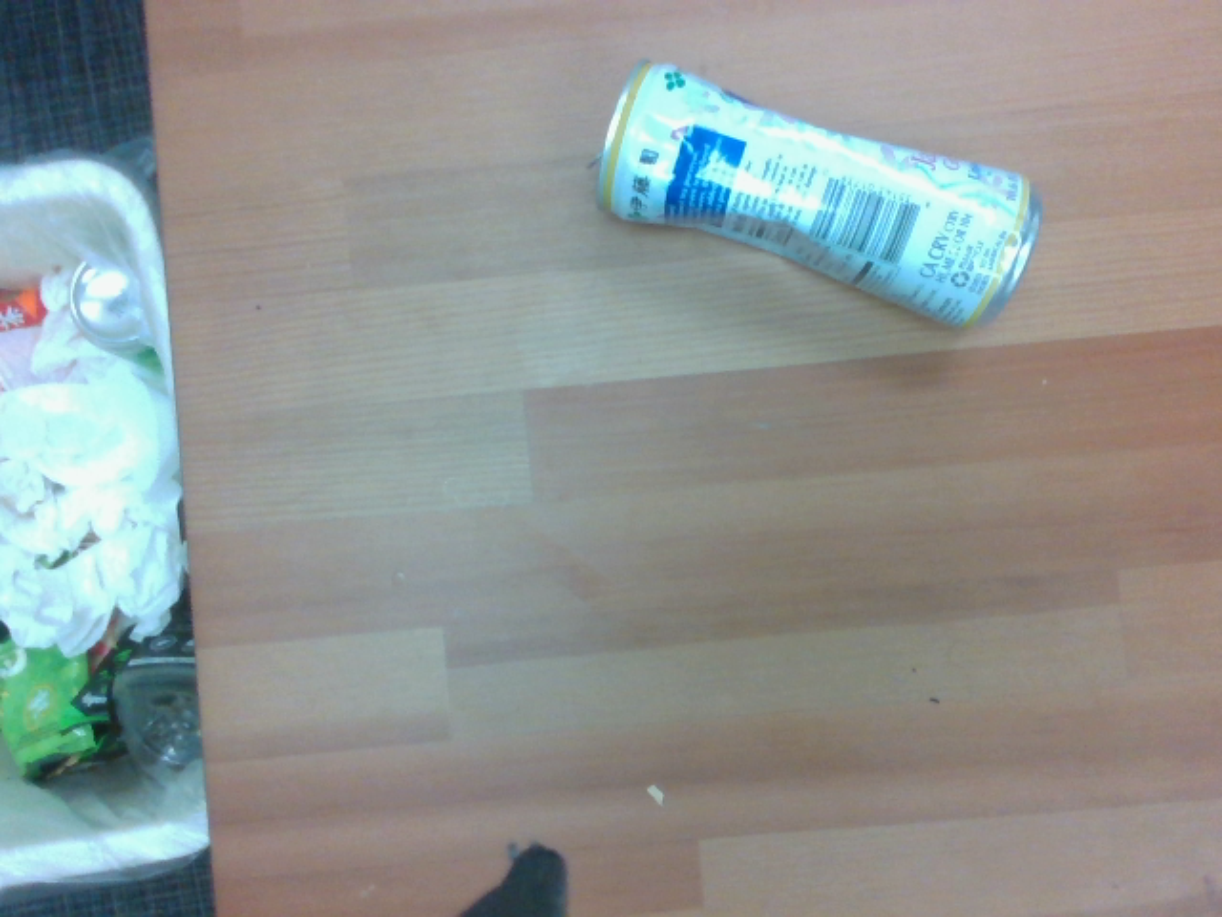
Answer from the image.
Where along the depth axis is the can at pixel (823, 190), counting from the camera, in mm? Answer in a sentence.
The can at pixel (823, 190) appears at a camera distance of 383 millimetres.
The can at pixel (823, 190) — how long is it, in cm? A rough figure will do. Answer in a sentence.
End to end, the can at pixel (823, 190) spans about 15 centimetres.
